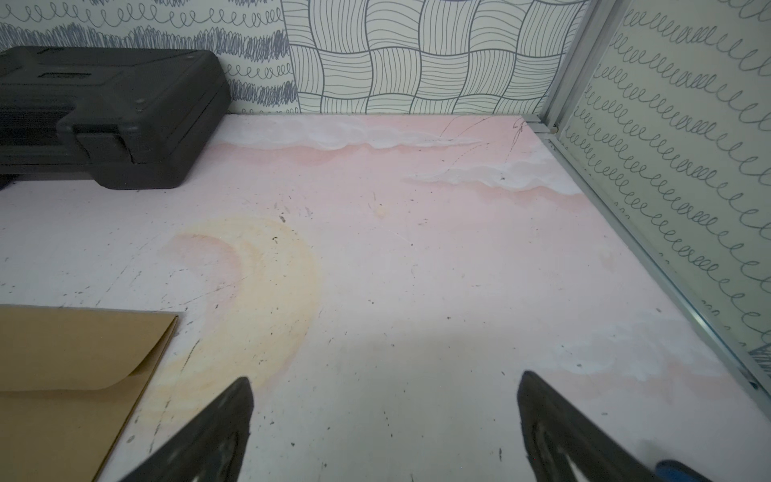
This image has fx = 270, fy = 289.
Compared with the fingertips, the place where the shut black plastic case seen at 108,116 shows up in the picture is higher.
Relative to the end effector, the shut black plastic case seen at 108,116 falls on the left.
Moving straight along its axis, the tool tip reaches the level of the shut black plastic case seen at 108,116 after 17.2 cm.
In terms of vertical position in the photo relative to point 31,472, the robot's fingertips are further up.
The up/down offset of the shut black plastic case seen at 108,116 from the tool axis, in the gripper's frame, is 7.1 cm up.
